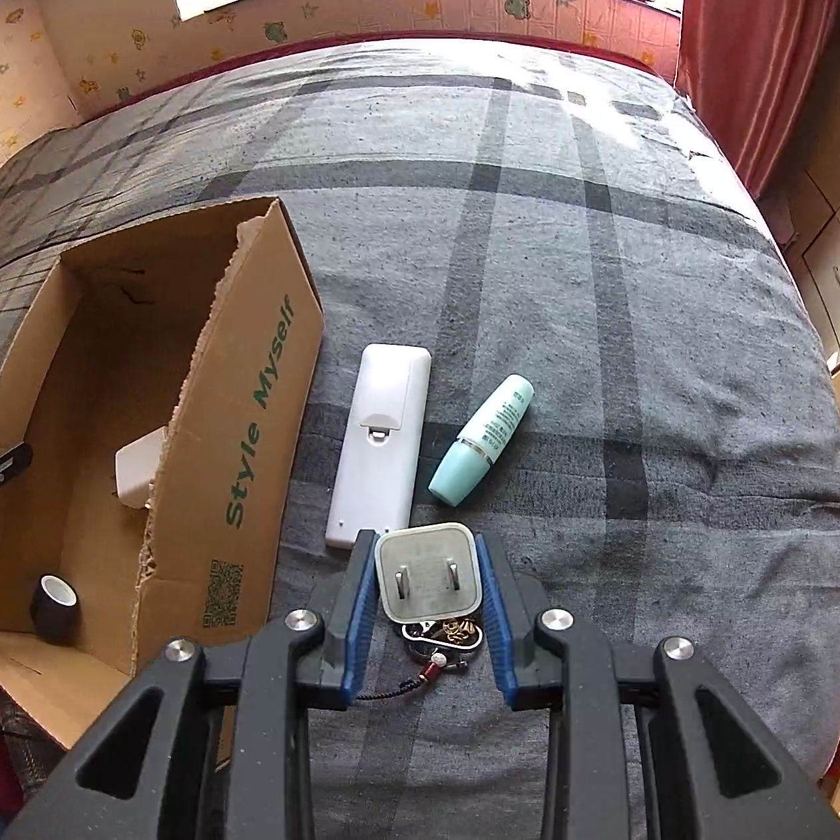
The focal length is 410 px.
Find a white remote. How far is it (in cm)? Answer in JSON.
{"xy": [383, 435], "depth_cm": 23.6}
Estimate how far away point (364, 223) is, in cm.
32.7
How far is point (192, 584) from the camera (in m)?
0.139
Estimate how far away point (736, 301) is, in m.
0.278
